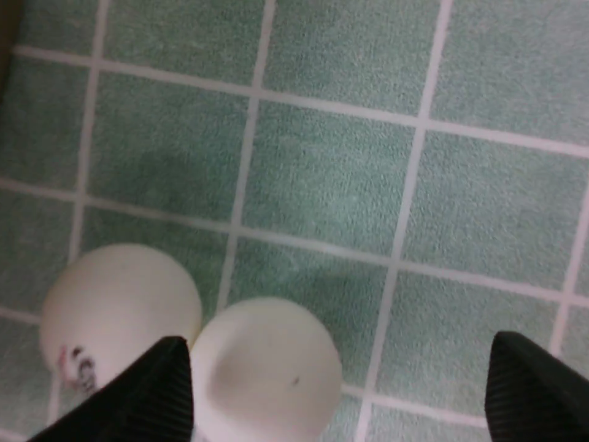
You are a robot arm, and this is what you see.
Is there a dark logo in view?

yes

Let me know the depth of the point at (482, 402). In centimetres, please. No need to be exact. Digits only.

16

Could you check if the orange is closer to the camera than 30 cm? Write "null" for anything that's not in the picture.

null

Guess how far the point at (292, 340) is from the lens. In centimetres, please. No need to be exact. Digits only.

14

